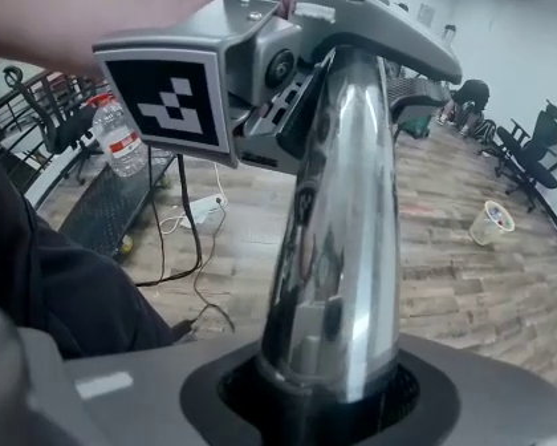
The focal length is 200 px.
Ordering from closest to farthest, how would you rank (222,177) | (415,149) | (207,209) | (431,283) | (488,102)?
(431,283)
(207,209)
(222,177)
(415,149)
(488,102)

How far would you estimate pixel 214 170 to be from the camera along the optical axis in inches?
57.67

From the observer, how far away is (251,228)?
3.727 feet

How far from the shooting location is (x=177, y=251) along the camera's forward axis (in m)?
1.062

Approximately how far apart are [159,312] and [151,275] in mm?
205

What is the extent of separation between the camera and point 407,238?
1071 millimetres

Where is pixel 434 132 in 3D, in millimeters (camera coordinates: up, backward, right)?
(1315, -2109, 2097)

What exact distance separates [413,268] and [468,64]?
4846 mm

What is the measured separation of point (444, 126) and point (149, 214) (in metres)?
3.860

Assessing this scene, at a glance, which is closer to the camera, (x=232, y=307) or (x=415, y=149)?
(x=232, y=307)

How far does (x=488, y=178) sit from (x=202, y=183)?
2.943 metres

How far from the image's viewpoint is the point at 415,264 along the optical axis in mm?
957

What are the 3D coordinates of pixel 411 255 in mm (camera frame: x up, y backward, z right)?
(-194, -997, 774)

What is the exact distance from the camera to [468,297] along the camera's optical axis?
78.6 centimetres

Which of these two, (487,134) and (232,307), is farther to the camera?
(487,134)

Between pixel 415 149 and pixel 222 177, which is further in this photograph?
pixel 415 149

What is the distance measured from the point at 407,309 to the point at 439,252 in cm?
48.3

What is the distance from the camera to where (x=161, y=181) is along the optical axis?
1330 mm

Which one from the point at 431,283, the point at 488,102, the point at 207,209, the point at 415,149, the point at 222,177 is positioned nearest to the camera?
the point at 431,283

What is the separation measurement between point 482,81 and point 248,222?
146.50 inches

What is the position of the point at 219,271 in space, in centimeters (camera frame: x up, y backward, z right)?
(-23.5, -98.7, -29.5)

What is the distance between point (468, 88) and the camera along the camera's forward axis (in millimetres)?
1805

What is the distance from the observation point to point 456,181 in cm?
144.3
